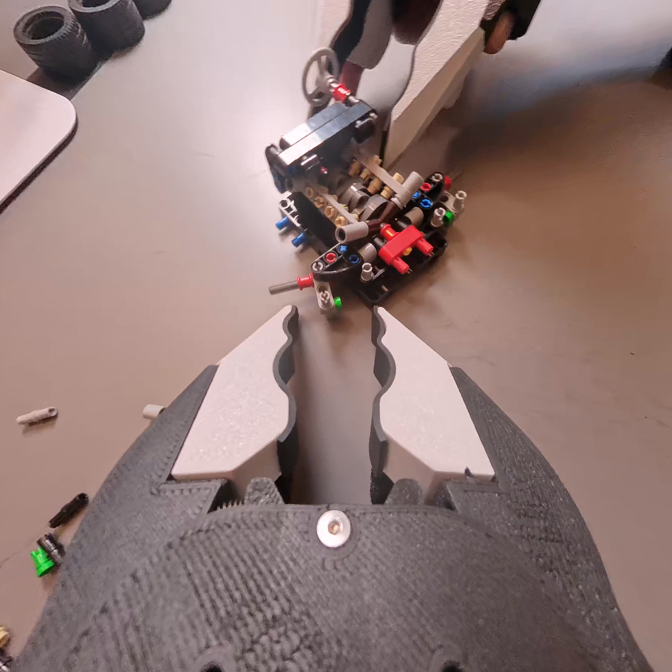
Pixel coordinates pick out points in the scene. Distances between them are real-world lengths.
Work out how far pixel (211,477) is from pixel (464,370).
=> Straight line: 12.8 centimeters.
Distance from camera to pixel (26,126) minus distance to pixel (464,370): what is it?
=> Pixel (26,126) sits 5.3 centimeters further back.
What depth would a depth sensor at the camera report for pixel (458,390)?
=> 8.5 centimeters, roughly.
Tell which is farther away: pixel (211,477) or pixel (272,320).
=> The more distant is pixel (272,320).
How far does pixel (198,113) lie from the point of view of this shot?
=> 20.2 centimeters.
Quick one: depth of pixel (649,91)?
=> Around 19.1 centimeters.
